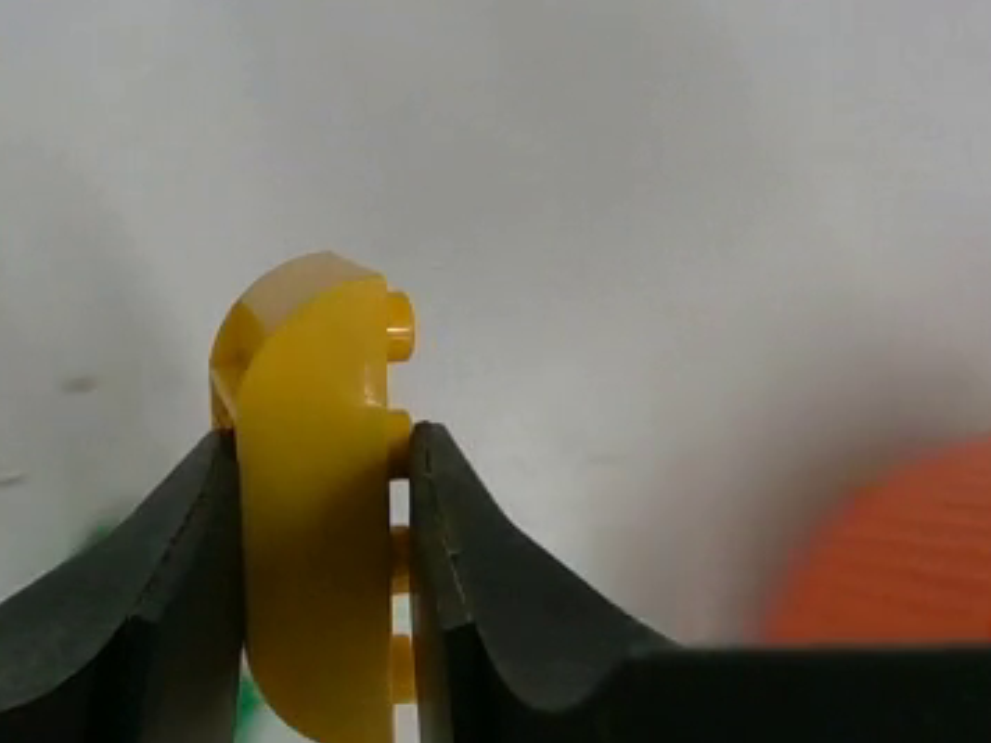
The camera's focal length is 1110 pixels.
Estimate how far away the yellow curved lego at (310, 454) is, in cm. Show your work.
Physical span ≈ 6.3 cm
Edges: (308, 735), (312, 254)
Span in pixels = √((312 - 308)² + (735 - 254)²) = 481 px
Depth = focal length · physical span / span in pixels = 1110 · 6.3 / 481 = 14.5 cm
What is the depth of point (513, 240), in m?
0.26
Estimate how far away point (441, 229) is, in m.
0.26
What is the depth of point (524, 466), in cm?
25.9
